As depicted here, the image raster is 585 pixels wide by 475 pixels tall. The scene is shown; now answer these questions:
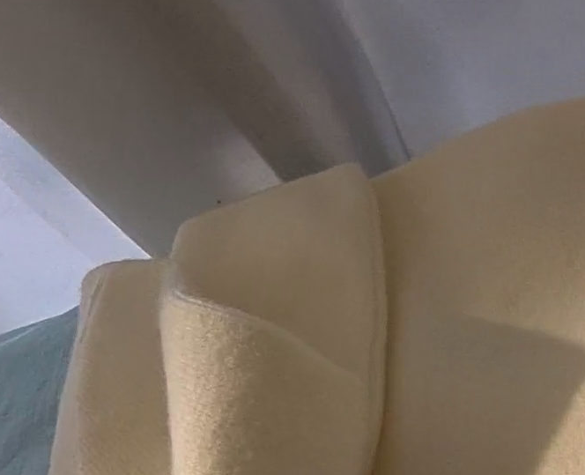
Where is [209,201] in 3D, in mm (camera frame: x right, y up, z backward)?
(-48, 21, -380)

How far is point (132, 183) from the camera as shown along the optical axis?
374 mm

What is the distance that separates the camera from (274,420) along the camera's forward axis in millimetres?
128

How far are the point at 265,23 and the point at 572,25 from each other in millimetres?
144

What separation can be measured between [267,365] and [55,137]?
267mm

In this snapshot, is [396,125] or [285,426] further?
[396,125]

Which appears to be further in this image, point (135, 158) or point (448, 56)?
point (135, 158)

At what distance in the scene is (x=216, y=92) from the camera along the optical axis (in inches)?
13.06

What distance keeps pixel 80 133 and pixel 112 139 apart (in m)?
0.02

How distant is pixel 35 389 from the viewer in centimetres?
35.9

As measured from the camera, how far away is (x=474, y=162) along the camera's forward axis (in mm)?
227

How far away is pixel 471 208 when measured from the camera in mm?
218

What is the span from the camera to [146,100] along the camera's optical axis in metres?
0.33

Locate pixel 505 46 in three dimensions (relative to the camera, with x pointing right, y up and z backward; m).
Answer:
(0.102, 0.093, -0.294)

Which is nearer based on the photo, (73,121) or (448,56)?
(448,56)

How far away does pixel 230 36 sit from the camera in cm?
31.1

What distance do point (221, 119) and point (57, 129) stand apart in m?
0.09

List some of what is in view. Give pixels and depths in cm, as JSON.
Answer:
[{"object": "garment", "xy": [250, 432], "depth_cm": 12.5}]
